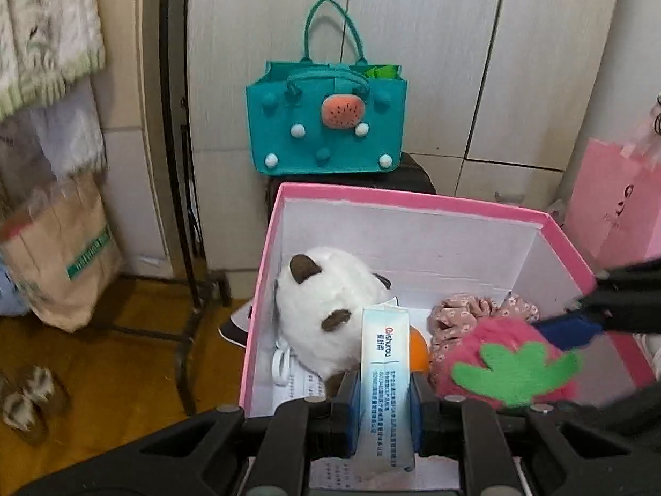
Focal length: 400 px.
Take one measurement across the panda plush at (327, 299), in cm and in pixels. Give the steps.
Real size ~ 7.9 cm
Edges: (300, 362), (348, 253)
Size in pixels = sqrt((348 - 300)**2 + (362 - 253)**2) = 119 px
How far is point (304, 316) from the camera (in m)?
0.238
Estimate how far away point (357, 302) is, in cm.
24.4
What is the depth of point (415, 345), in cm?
27.0
